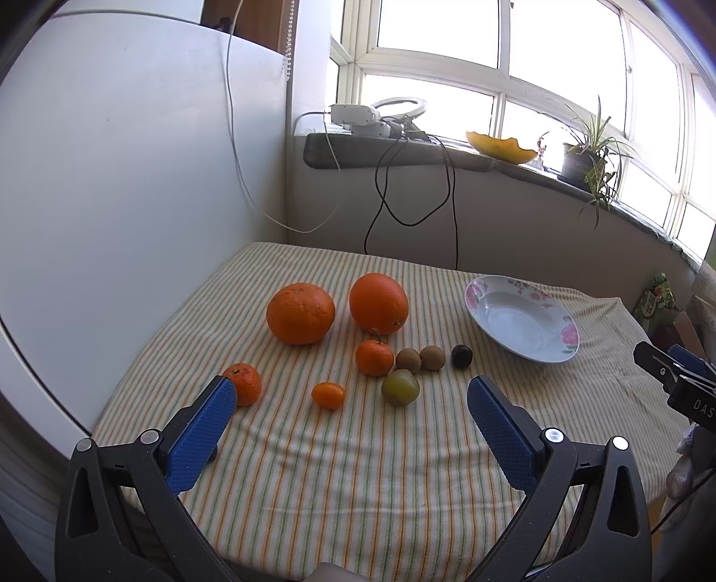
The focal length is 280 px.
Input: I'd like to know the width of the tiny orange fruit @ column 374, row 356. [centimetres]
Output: approximately 3.6 cm
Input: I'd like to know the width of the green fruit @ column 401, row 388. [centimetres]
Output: approximately 3.1 cm
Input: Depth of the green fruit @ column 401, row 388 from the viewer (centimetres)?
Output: approximately 22.0 cm
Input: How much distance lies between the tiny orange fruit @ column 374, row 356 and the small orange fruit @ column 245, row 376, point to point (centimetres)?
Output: approximately 11.7 cm
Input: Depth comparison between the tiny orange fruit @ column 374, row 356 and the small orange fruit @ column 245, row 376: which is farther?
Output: the tiny orange fruit
